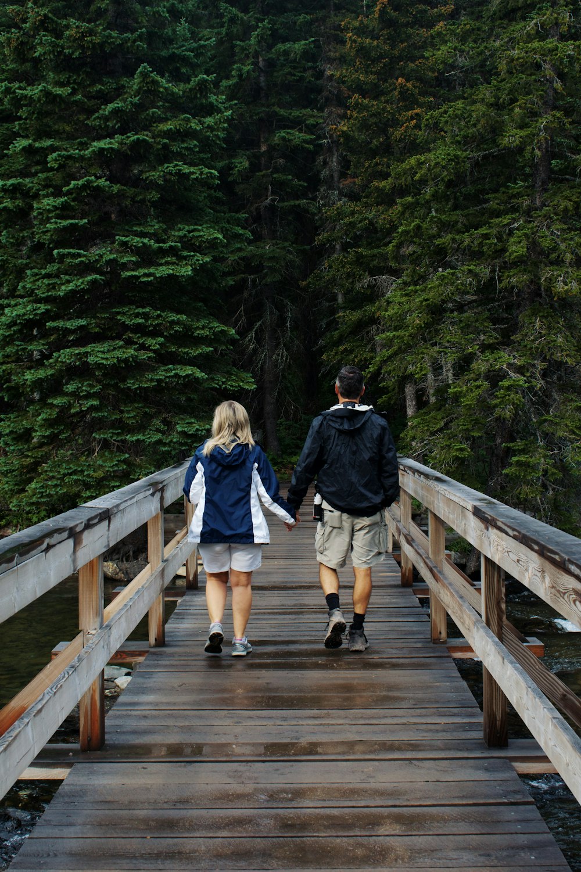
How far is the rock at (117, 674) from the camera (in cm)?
912.5
